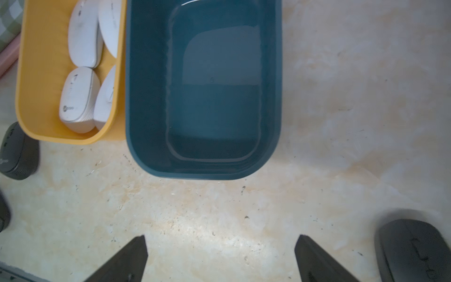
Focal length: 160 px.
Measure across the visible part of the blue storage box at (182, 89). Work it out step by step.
Actual size ~ 15.9 cm
Edges: (126, 89), (281, 89)
Apparent size = 281 - 126 = 155 px
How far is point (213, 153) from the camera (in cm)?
21.3
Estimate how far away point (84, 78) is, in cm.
23.1
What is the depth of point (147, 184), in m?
0.237
